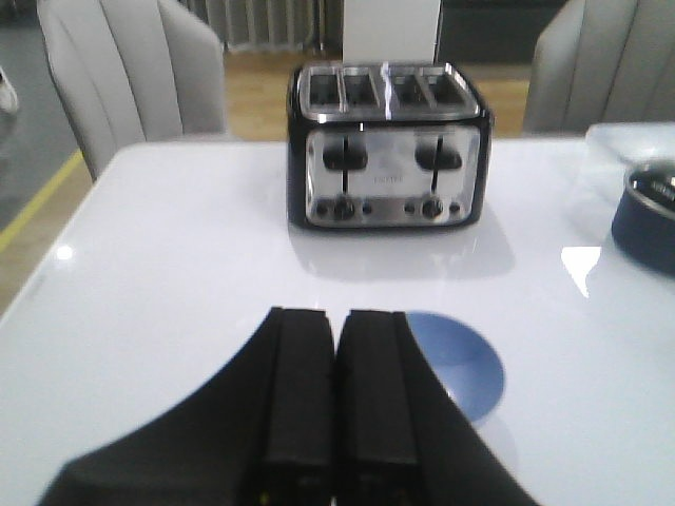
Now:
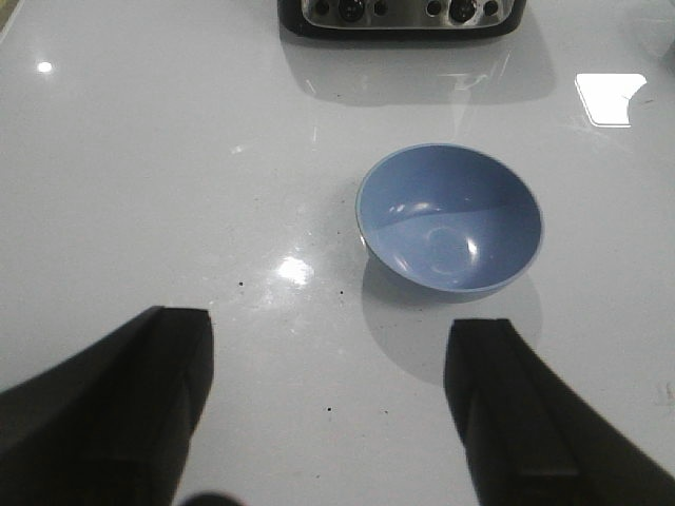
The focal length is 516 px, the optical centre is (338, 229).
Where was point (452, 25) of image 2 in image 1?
[426, 222]
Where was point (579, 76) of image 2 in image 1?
[536, 256]
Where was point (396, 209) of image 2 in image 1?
hidden
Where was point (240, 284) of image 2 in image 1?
hidden
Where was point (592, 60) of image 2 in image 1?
[545, 244]
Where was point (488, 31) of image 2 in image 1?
[456, 225]
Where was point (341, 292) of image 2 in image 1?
hidden
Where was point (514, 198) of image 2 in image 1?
[482, 356]
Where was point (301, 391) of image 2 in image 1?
out of view
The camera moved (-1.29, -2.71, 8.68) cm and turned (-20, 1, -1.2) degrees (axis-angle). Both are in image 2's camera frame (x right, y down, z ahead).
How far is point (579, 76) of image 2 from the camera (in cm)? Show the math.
In image 1: (536, 256)
Lens distortion: small
Without the rotation = (536, 256) rotated by (20, -1, 1.2) degrees = (535, 76)
Disparity in x = 535 - 579 = -44 px
Pixels from centre = 535 - 338 = 197 px
Depth = (focal length · move right - pixels from centre · move ahead) / disparity = (516 · (-1.29) - 197 · 8.68) / (-44) = (-665.64 - 1709.96) / (-44) = -2375.6 / (-44) = 54.0 cm
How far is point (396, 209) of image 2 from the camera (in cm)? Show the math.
In image 1: hidden, so can't triangulate
Depth ≈ 42.9 cm
